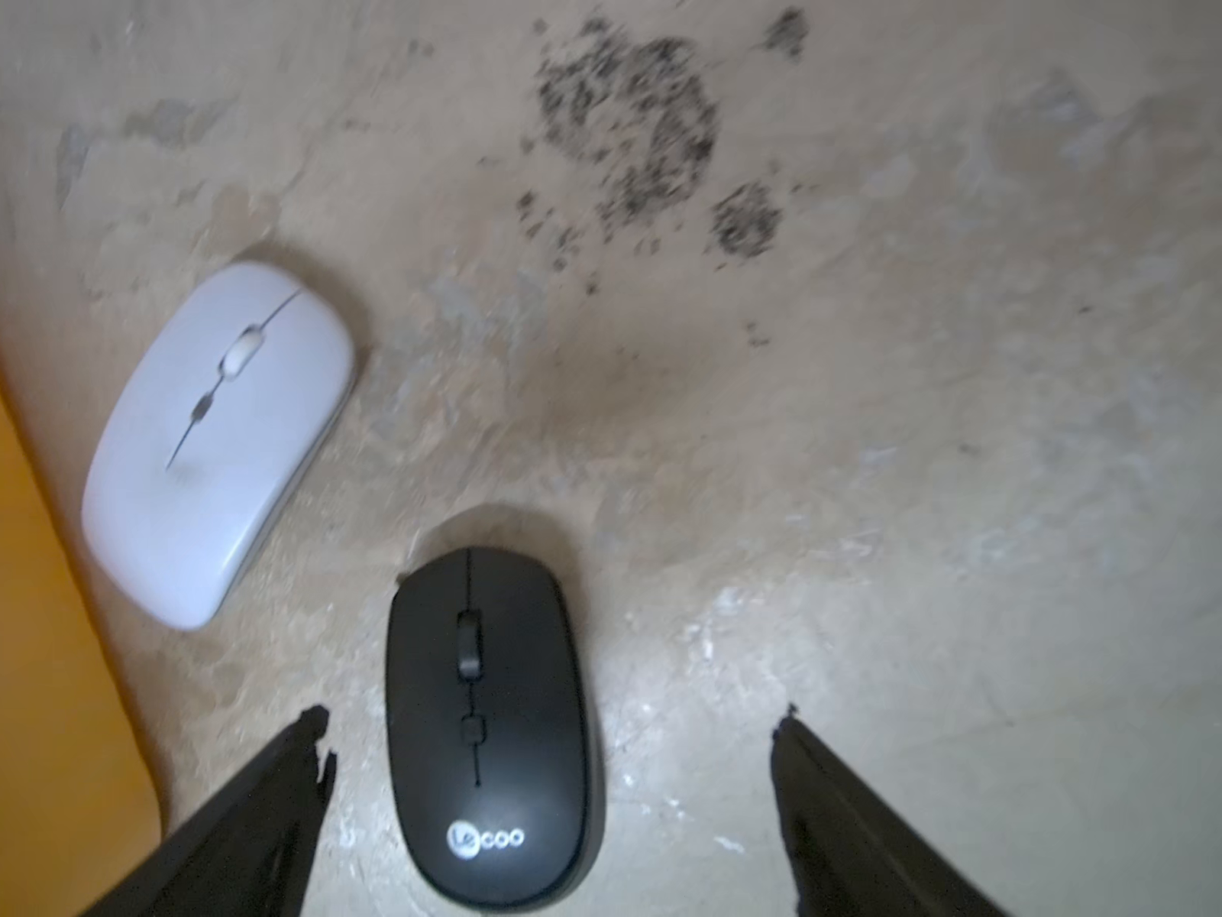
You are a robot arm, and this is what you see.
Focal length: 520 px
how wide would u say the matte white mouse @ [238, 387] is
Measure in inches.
~2.3 in.
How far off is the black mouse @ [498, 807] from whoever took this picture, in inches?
~5.3 in.
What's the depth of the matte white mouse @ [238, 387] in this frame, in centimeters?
~14.6 cm.
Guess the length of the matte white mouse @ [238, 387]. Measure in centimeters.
~10.5 cm.
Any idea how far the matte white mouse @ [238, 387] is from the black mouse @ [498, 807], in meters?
~0.129 m.
